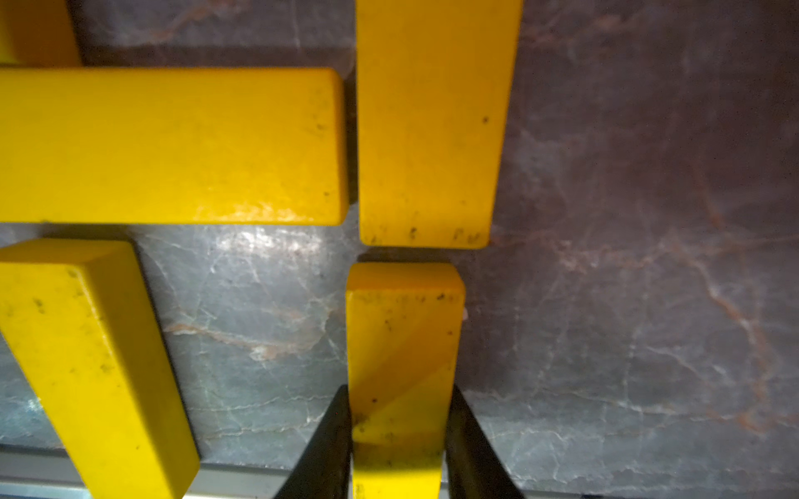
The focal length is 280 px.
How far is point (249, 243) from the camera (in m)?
0.080
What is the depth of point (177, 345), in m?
0.093
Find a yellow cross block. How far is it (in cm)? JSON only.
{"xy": [403, 298], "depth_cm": 7.2}
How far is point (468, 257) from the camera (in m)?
0.081
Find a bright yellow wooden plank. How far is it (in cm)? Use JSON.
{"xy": [126, 146], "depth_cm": 5.8}
